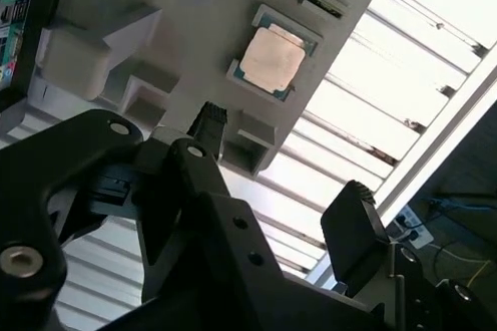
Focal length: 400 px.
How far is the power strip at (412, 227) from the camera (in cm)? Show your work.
Real size ≈ 8.8 cm
Opposite edges: (401, 236), (422, 221)
Size in the image = sqrt((422 - 401)^2 + (236 - 221)^2) = 26 px
Depth = focal length * real size / size in the image = 400 * 8.8 / 26 = 135.4 cm
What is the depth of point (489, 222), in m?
1.33
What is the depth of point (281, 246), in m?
0.43
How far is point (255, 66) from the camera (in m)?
0.32
